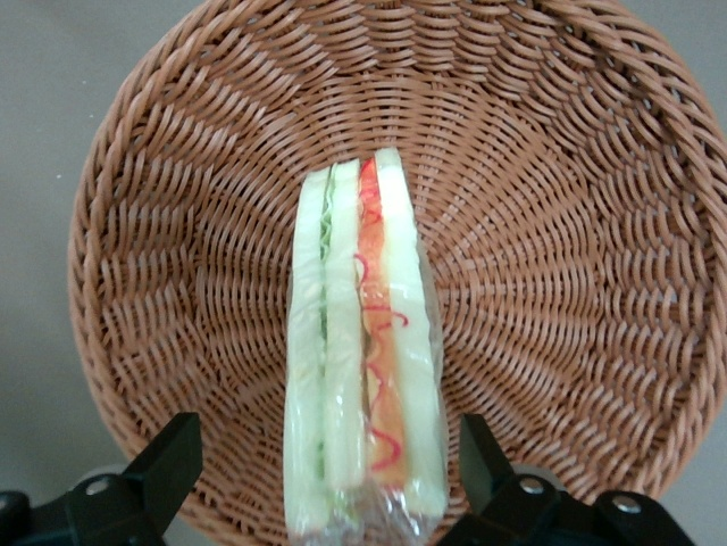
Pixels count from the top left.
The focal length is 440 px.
Q: Find the distance between the point at (x=31, y=114) and the camera. Use millimetres.
A: ~238 millimetres.
Q: Any sandwich in view? Answer yes or no.
A: Yes.
Q: how far away is the basket @ (x=568, y=228) from the point at (x=440, y=208)
Use millimetres.
A: ~66 millimetres.
